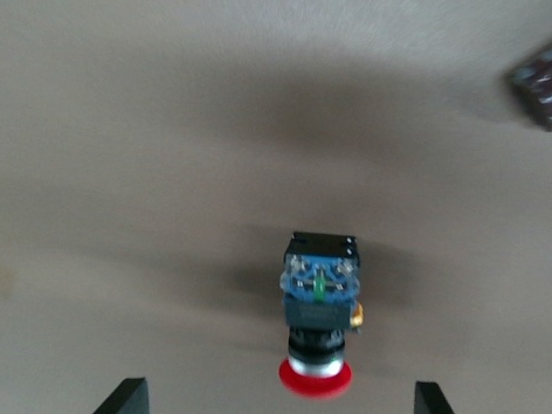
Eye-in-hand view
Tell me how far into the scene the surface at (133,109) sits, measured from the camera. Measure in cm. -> 22.3
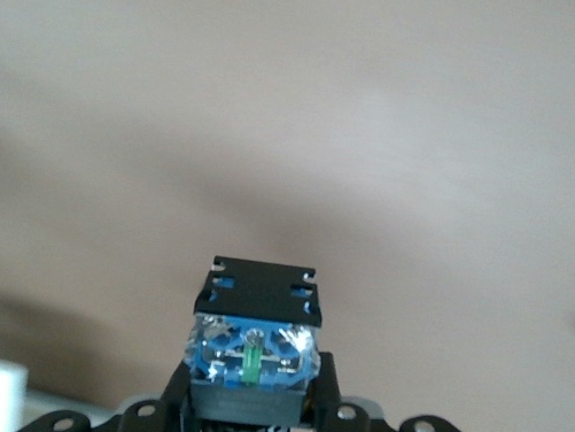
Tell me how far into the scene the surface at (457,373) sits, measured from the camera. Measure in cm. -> 37.8
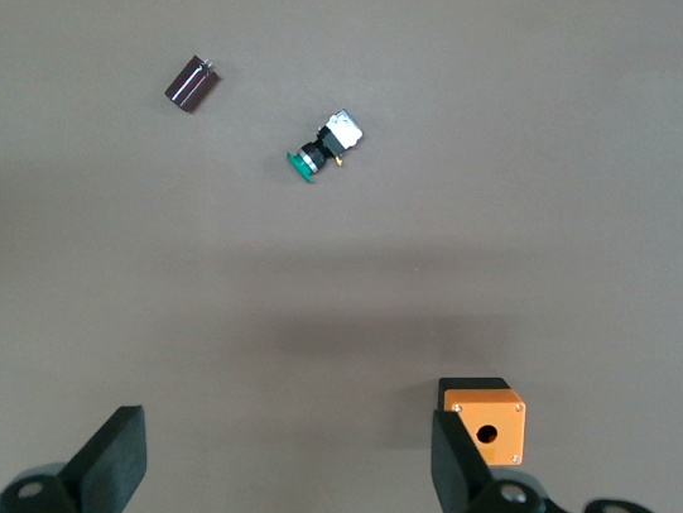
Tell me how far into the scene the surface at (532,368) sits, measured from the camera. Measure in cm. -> 57.2
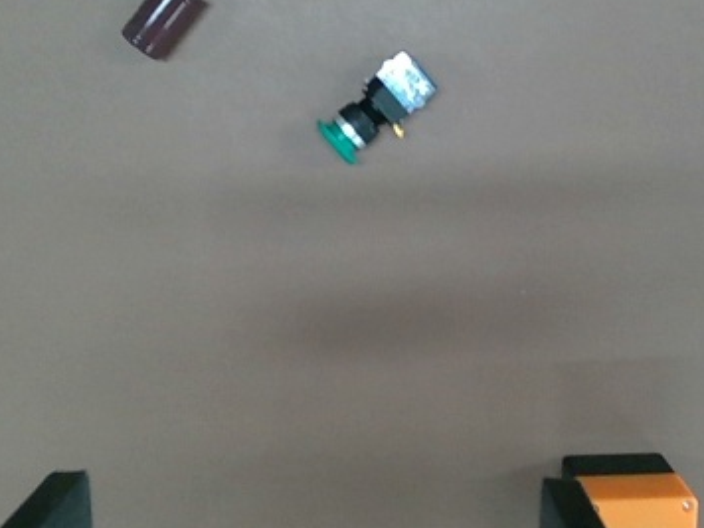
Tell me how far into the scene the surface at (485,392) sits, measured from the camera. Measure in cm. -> 56.5
